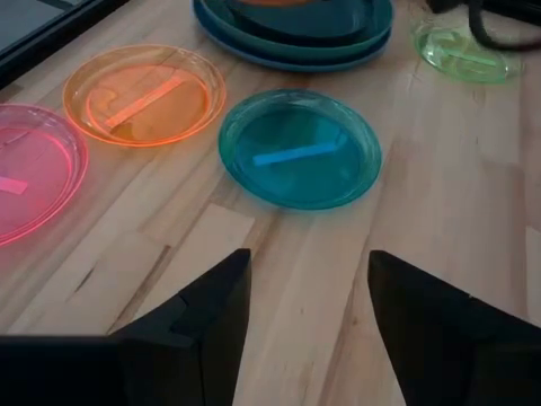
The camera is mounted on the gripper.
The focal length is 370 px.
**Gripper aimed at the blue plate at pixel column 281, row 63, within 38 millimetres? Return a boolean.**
False

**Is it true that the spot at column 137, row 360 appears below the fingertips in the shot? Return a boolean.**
True.

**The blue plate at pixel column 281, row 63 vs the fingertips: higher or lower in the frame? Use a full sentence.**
The blue plate at pixel column 281, row 63 is higher in the frame.

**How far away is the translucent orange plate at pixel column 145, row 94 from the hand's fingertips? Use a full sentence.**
The gap from the gripper tips to the translucent orange plate at pixel column 145, row 94 is around 345 millimetres.

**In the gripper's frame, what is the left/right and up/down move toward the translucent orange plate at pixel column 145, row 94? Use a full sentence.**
The alignment correction needed for the translucent orange plate at pixel column 145, row 94 in the end effector's frame is 155 millimetres left and 36 millimetres up.

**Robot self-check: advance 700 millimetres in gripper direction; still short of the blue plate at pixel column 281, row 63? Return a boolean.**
False

